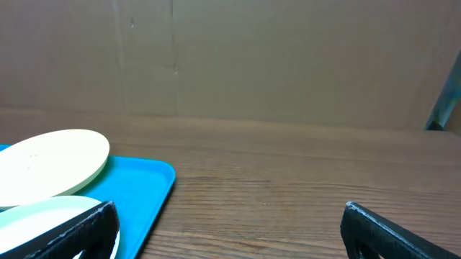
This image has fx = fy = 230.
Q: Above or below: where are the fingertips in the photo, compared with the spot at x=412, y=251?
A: above
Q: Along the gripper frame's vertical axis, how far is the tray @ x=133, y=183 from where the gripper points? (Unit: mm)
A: 165 down
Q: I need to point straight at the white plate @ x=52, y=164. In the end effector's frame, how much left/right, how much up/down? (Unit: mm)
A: 308 to the left and 152 down
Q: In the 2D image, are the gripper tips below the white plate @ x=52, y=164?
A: yes
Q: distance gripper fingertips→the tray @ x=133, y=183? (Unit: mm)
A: 325
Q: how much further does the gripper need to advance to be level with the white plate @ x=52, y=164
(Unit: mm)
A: 266
